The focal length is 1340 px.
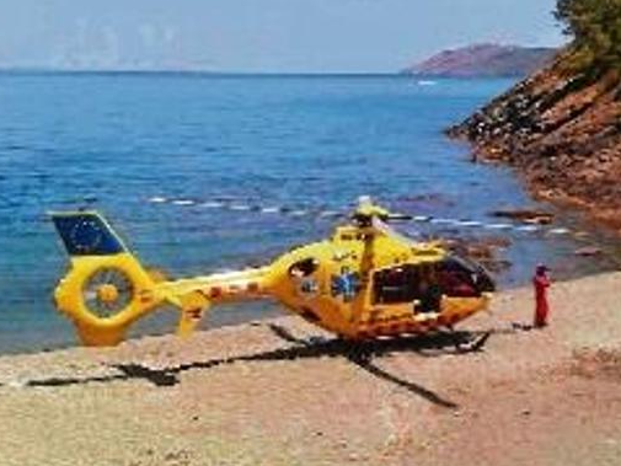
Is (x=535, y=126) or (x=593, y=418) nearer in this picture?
(x=593, y=418)

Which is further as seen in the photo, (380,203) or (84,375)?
(380,203)

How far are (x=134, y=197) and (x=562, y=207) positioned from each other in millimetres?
21270

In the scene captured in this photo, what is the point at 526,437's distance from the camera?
65.7 ft

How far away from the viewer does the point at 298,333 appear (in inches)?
1087

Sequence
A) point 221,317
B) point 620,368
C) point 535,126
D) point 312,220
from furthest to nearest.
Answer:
1. point 535,126
2. point 312,220
3. point 221,317
4. point 620,368

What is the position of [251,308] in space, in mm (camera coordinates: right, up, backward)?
(-1503, -1915, -34332)

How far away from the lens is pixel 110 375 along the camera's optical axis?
78.1 ft

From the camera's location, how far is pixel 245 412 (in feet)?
70.3

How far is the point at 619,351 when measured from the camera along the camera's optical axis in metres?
25.0

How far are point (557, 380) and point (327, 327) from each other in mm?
4407

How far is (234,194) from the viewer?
64.4 m

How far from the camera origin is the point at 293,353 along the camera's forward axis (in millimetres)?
25504

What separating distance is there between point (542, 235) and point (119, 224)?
56.5 feet

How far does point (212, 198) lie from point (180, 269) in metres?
21.8

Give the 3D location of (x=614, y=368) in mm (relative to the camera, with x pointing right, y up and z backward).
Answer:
(5490, -2446, -23956)

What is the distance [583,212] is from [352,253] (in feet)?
93.6

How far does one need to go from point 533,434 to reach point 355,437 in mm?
2689

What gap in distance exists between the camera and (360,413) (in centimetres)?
2129

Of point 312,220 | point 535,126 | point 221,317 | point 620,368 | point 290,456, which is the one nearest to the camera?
point 290,456

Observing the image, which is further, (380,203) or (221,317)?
(380,203)

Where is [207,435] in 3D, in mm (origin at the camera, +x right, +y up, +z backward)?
(-1548, -3046, -20190)

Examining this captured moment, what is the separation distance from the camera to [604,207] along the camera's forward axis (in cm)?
5118
